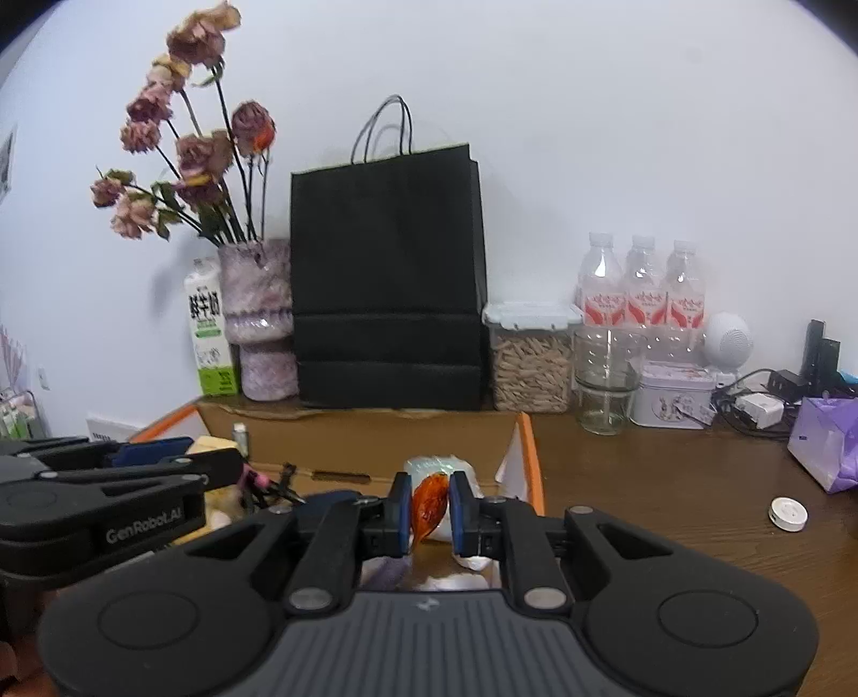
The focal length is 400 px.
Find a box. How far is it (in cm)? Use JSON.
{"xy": [529, 335], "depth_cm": 46.1}
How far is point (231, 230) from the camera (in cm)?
49.9
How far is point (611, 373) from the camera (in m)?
0.434
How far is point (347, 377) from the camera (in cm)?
52.8
